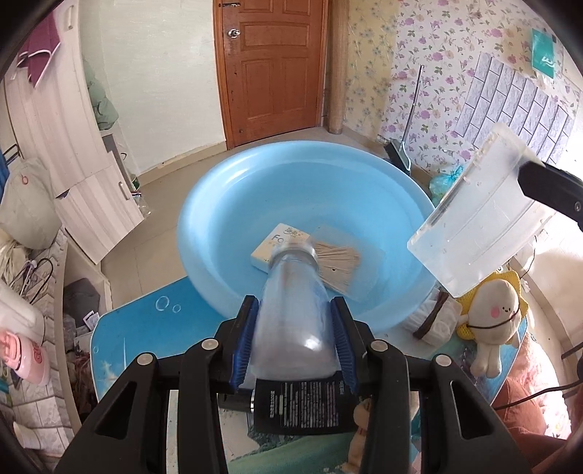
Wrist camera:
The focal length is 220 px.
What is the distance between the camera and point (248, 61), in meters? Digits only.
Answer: 1.093
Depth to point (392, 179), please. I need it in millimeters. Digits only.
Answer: 241
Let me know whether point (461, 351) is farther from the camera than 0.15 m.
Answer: Yes.
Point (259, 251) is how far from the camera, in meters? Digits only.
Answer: 0.249
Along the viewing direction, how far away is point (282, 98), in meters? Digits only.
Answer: 1.442
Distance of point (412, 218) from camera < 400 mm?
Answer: Yes.
